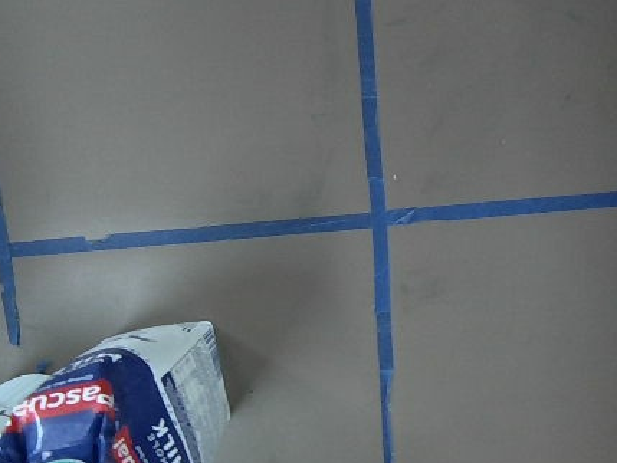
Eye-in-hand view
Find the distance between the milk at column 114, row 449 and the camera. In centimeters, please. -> The milk at column 114, row 449 sits about 27 centimeters away.
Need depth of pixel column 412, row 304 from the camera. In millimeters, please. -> Looks like 436 millimeters.
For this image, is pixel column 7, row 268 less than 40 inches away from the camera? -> Yes.
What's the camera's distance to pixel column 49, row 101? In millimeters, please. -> Maybe 425 millimeters.
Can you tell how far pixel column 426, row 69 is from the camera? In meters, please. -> Maybe 0.42 meters.
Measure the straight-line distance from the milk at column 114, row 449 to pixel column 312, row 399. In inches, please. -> My estimate is 8 inches.
